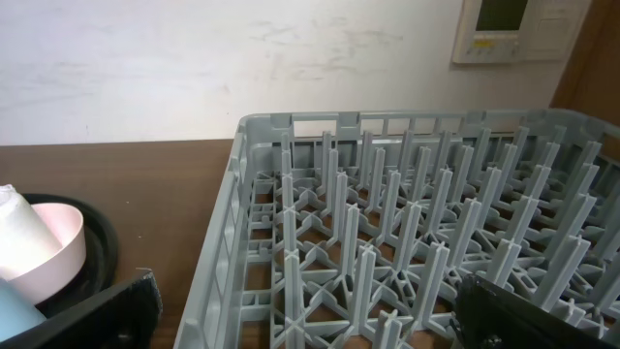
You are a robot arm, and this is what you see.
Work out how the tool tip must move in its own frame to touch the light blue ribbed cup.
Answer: You'd move 232 mm to the left, 138 mm down and 108 mm forward.
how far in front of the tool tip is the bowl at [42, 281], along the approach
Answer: The bowl at [42, 281] is 130 mm ahead.
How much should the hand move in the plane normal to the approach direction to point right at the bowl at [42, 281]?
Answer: The in-plane displacement from the gripper axis to the bowl at [42, 281] amounts to 228 mm to the left and 124 mm down.
